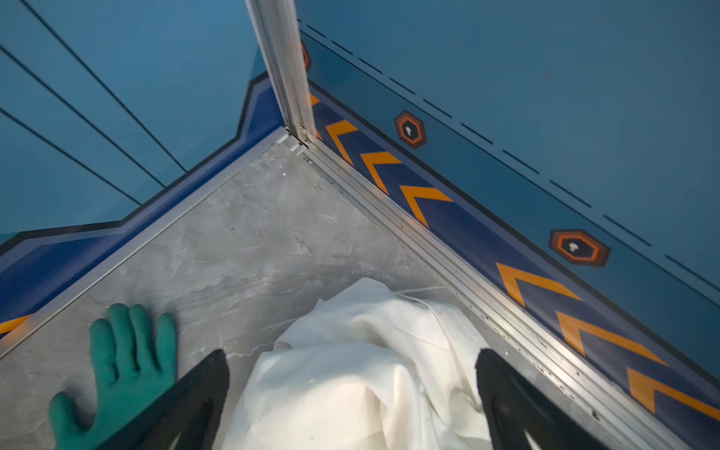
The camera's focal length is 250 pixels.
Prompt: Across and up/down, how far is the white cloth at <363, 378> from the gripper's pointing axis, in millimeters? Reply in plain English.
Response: To line the gripper up with the white cloth at <363, 378> in its own frame, it should move 10 mm right and 81 mm down.

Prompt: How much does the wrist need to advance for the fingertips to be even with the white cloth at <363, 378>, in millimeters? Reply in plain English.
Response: The gripper's remaining advance to be level with the white cloth at <363, 378> is 45 mm.

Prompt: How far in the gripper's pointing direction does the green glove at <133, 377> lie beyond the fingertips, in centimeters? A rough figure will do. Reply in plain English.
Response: The remaining forward travel before the fingers are even with the green glove at <133, 377> is 11 cm.

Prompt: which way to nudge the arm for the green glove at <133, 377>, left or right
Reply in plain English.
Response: In this image, the green glove at <133, 377> sits on the gripper's left.

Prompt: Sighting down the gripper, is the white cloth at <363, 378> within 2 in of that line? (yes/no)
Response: no

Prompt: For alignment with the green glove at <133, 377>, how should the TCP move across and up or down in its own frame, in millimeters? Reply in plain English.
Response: The in-plane displacement from the gripper axis to the green glove at <133, 377> amounts to 232 mm left and 177 mm down.

